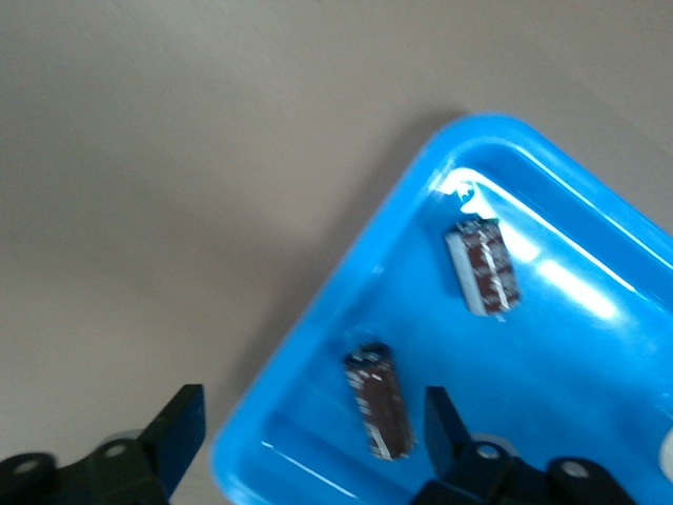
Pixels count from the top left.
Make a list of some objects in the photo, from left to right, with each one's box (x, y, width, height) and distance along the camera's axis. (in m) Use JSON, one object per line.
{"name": "blue plastic tray", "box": [212, 116, 461, 389], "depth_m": 0.248}
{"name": "brown wrapped candy", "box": [344, 343, 71, 117], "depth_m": 0.219}
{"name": "brown wrapped candy", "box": [446, 219, 75, 97], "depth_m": 0.204}

